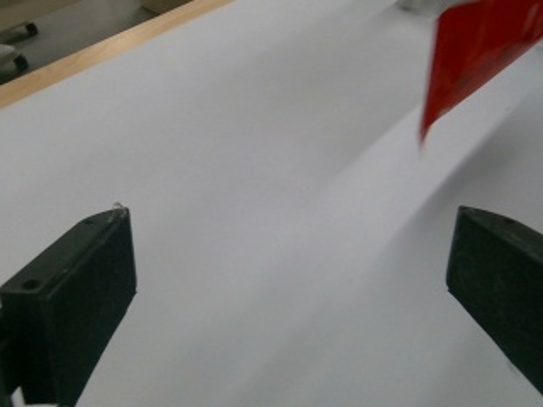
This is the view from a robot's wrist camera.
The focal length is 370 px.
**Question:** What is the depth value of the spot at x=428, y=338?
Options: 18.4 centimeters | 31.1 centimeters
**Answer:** 18.4 centimeters

